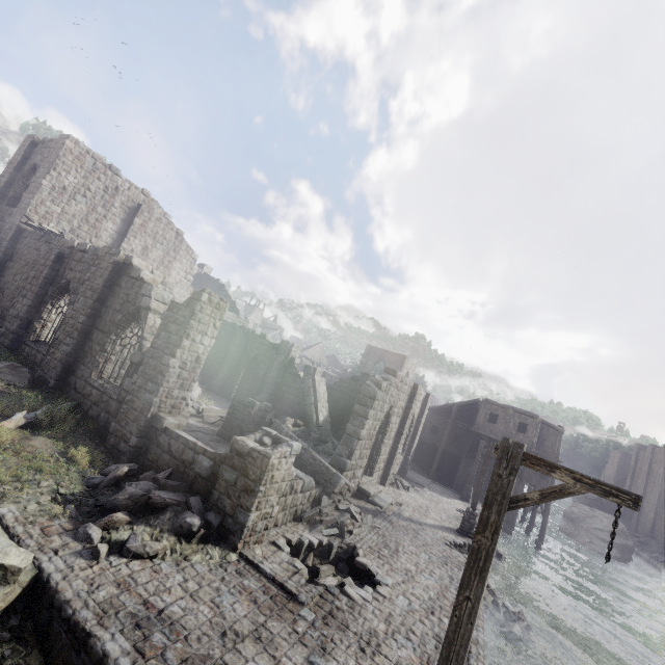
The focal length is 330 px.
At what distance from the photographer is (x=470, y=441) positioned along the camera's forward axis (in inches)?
1211

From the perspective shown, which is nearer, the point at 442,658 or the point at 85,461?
the point at 442,658

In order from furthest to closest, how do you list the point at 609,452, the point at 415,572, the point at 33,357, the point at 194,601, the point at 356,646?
the point at 609,452
the point at 33,357
the point at 415,572
the point at 356,646
the point at 194,601

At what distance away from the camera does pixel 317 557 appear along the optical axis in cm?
1023

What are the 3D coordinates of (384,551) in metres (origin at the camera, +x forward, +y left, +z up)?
(11.45, -1.81, -7.53)

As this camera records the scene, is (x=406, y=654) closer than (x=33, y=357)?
Yes

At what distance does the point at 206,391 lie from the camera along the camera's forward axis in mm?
26625

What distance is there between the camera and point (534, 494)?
436 cm

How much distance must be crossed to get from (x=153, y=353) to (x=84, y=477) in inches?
155

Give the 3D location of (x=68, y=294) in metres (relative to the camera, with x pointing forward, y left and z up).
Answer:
(15.40, 12.25, 1.76)

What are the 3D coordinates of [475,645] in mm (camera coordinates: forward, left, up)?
(7930, -3407, -7471)

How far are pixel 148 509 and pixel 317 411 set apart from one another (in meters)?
16.1

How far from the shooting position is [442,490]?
26.2 metres

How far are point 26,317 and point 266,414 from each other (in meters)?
11.8

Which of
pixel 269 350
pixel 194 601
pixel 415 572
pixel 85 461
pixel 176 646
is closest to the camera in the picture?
pixel 176 646

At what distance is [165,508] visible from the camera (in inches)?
314

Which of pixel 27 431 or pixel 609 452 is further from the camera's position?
pixel 609 452

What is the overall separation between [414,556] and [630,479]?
6211cm

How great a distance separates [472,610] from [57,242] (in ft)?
69.6

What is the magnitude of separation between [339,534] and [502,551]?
16.2m

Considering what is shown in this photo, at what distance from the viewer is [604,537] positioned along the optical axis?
38.1 metres

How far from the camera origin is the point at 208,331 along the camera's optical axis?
1162cm

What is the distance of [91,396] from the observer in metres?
12.1
